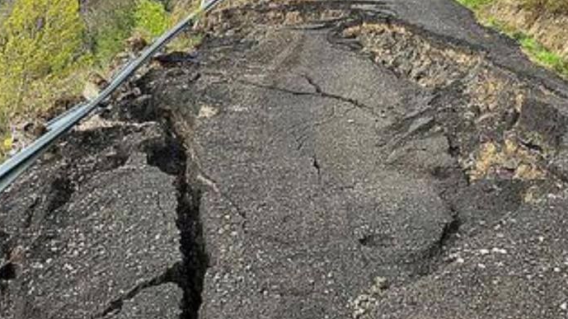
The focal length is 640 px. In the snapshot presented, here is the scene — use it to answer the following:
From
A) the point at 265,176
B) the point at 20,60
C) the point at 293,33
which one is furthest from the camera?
the point at 20,60

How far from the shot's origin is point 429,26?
9.11 m

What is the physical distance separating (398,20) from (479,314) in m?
7.00

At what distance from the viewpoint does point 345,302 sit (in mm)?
3461

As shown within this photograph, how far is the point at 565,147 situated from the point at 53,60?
1115cm

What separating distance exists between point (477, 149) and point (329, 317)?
2712 mm

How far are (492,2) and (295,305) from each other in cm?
924

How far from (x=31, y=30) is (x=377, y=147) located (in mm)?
10295

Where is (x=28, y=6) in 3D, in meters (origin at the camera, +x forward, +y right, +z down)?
(13.41, -5.37, -3.23)

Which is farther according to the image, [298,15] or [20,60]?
[20,60]

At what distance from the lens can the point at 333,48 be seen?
8819mm

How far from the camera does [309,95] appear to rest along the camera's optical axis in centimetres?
694

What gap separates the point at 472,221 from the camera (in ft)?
14.2

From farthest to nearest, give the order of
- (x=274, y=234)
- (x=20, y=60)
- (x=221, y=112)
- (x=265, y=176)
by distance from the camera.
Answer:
(x=20, y=60), (x=221, y=112), (x=265, y=176), (x=274, y=234)

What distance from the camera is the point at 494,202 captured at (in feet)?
14.9

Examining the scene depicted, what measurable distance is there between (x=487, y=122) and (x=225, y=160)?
250 centimetres

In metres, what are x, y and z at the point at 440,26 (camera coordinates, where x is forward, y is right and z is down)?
(9.17, 2.27, -1.93)

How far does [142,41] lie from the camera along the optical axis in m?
9.88

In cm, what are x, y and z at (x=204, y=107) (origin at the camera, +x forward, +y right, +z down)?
(658, -82, -54)

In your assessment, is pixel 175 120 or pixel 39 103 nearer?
pixel 175 120

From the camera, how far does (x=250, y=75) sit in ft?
24.8

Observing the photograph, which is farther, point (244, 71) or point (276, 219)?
point (244, 71)

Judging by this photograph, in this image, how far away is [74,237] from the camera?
4180mm
